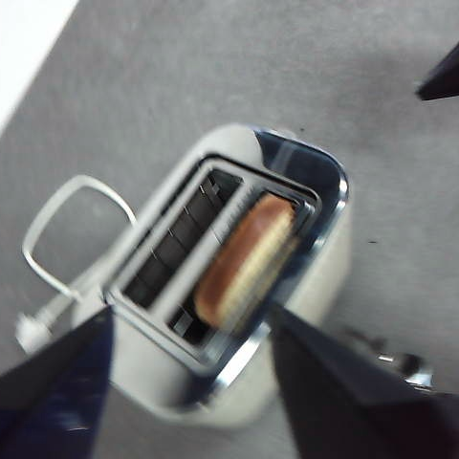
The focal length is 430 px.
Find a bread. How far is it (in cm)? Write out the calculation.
Position in the image: (243, 272)
Endpoints: (207, 323), (290, 202)
Apparent size = sqrt((290 - 207)^2 + (323 - 202)^2) = 147 px
Actual size: about 10.9 cm
Distance from the camera = focal length * actual size / apparent size = 430 * 10.9 / 147 = 31.9 cm
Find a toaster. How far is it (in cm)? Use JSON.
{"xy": [189, 372], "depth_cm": 30.8}
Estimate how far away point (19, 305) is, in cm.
60.4
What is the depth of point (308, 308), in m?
0.384
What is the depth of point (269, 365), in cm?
37.3
